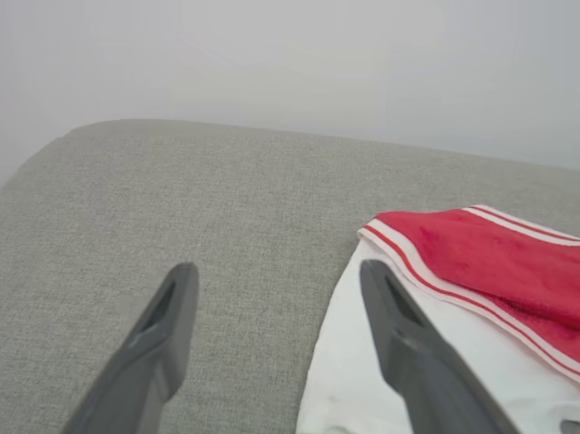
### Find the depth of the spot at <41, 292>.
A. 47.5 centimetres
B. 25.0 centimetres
B. 25.0 centimetres

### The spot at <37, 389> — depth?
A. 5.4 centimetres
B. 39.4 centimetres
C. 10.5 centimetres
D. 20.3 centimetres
D. 20.3 centimetres

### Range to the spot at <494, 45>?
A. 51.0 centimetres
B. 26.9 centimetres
A. 51.0 centimetres

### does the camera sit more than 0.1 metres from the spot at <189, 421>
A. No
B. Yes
B. Yes

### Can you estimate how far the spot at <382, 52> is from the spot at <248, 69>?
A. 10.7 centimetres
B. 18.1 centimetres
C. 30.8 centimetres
B. 18.1 centimetres

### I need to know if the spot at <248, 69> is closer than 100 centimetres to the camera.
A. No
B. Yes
B. Yes

